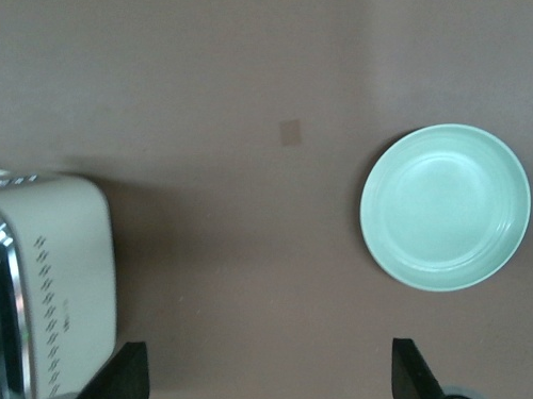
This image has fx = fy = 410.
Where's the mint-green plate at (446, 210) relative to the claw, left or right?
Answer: Right
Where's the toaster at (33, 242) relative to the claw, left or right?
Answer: Left
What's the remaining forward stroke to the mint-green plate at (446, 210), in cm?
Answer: 33.7 centimeters
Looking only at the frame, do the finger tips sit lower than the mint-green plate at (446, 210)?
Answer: Yes
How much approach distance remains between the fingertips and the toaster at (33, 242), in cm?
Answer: 19.1 centimeters
